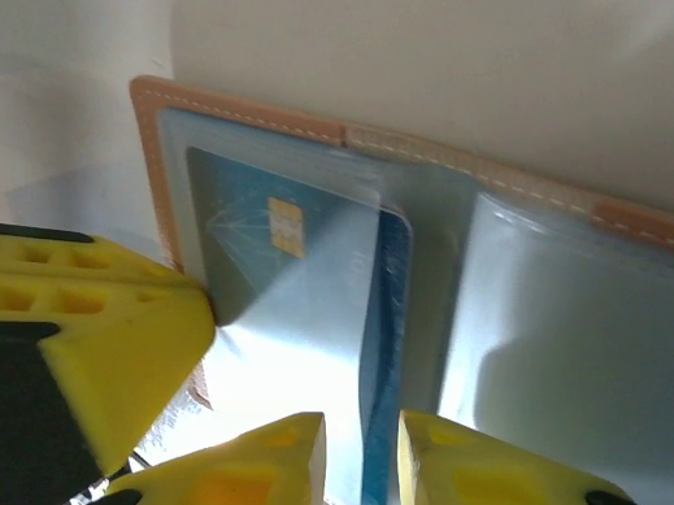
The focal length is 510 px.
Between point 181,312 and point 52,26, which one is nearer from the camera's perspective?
point 181,312

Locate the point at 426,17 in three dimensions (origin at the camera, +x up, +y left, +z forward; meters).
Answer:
(0.035, -0.013, 0.076)

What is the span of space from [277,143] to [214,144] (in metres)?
0.017

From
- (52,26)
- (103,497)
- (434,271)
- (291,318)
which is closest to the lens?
(103,497)

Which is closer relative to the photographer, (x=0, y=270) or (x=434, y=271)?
(x=434, y=271)

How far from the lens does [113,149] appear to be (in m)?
0.149

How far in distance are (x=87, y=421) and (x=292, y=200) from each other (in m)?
0.060

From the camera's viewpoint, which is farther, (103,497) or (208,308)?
(208,308)

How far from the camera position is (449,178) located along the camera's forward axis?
3.14 inches

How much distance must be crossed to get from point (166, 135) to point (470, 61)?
2.85 inches

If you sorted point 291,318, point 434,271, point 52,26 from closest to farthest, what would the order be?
point 434,271
point 291,318
point 52,26

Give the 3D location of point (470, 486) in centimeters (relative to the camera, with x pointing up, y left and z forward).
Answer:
(-3.3, -1.9, 7.1)

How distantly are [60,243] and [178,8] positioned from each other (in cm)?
6.6

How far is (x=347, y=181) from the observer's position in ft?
0.288

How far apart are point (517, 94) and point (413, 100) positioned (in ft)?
0.057

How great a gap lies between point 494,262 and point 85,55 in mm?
122

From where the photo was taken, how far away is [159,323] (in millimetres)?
112

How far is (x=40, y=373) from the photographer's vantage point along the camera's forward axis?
0.096 metres

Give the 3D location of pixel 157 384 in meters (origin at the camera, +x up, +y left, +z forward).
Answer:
(-0.029, 0.039, 0.112)

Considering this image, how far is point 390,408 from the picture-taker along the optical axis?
10.6 cm

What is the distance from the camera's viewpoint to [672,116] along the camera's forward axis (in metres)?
0.061

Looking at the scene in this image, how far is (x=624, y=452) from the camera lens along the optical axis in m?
0.078

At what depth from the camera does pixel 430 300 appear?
0.090 metres
